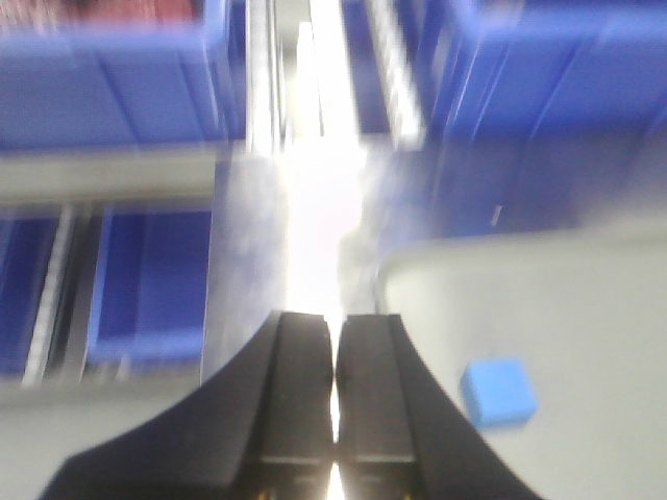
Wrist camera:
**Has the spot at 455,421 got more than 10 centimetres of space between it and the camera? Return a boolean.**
false

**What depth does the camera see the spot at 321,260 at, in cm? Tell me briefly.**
Close to 44.1 centimetres.

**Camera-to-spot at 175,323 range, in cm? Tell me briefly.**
Approximately 102.4 centimetres.

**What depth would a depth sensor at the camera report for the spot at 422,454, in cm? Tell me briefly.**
Around 7.3 centimetres.

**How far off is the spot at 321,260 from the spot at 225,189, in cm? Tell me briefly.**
I get 12.5 centimetres.

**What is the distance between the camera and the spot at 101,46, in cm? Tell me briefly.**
That's 40.6 centimetres.

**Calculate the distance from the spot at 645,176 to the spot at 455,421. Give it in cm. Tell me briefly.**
The distance is about 51.9 centimetres.

